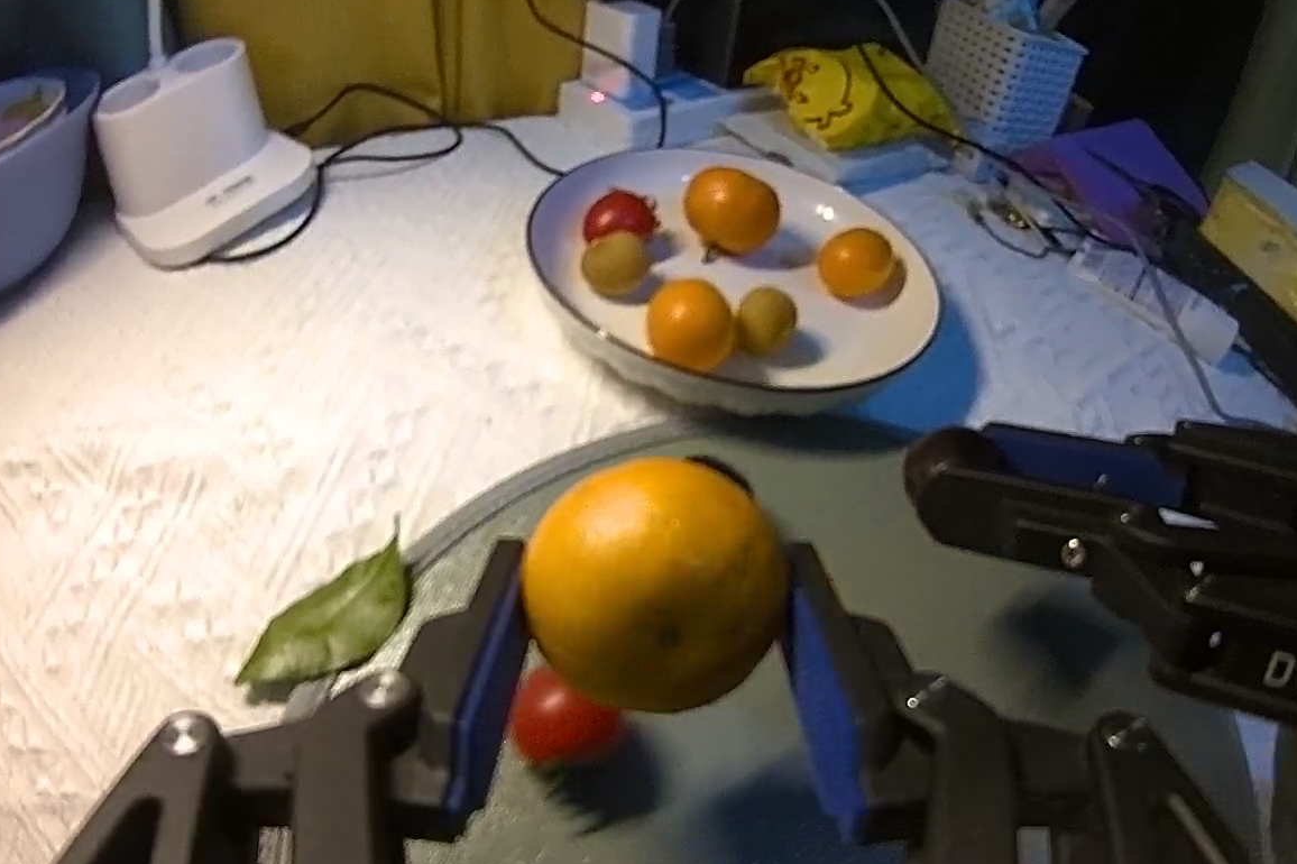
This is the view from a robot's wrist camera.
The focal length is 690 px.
Does the orange at <656, 579> exceed the width that fits between gripper fingers opened to 0.8 inches? Return a boolean.
True
From the orange at <656, 579>, in which camera directions and by how much does the red tomato at <619, 210> lie? Left/right, up/down, forward/back please. I need it in inches. A rough figure will do. Positive means right and up and forward.
[-1, 4, 8]
Someone wants to drag the red tomato at <619, 210> to the white plate at <844, 351>. Do they drag it right or left in the picture?
right
which direction does the orange at <656, 579> need to be dragged to reach the green leaf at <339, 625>, right or left?
left
To reach where the green leaf sits, must the white plate at <844, 351> move closer to the camera or farther from the camera?
closer
The white plate at <844, 351> won't move. To reach it, does the red tomato at <619, 210> go up or down in the image?
down
Which way, up or down in the image, would the red tomato at <619, 210> have to slide to end up at the green leaf?
down
